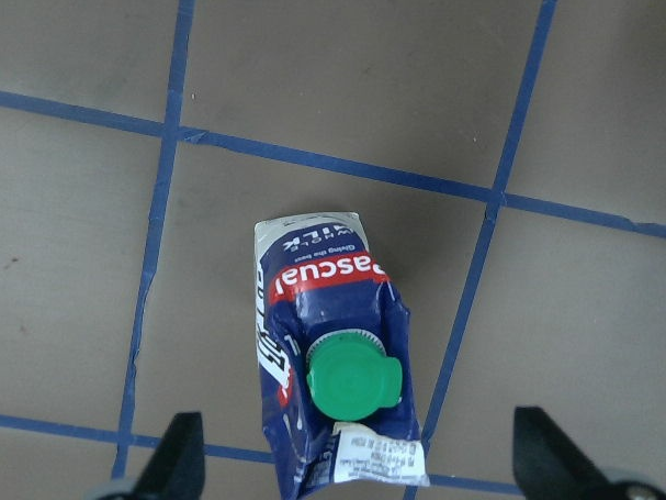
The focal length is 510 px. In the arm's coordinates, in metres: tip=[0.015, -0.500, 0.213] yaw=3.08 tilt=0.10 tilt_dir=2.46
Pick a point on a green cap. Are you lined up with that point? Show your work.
Green cap: pixel (354, 381)
Going straight down, the gripper lands at: (343, 379)
Error right in the image ≈ 0.004 m
Error up in the image ≈ -0.001 m
Image right, in the arm's axes = (cos(yaw), sin(yaw)) = (cos(3.08), sin(3.08)) = (-0.998, 0.062)
Image up, in the arm's axes = (-sin(yaw), cos(yaw)) = (-0.062, -0.998)
Move = error right * image right + error up * image up = 0.004 * (-0.998, 0.062) + (-0.001) * (-0.062, -0.998) = (-0.004, 0.001) m
Target = tip + move = (0.015, -0.500) + (-0.004, 0.001) = (0.011, -0.499) m
Distance to move = sqrt((-0.004)^2 + 0.001^2) = 0.004 m
Lined up (within 0.02 m)? 0.004 < 0.02, so yes
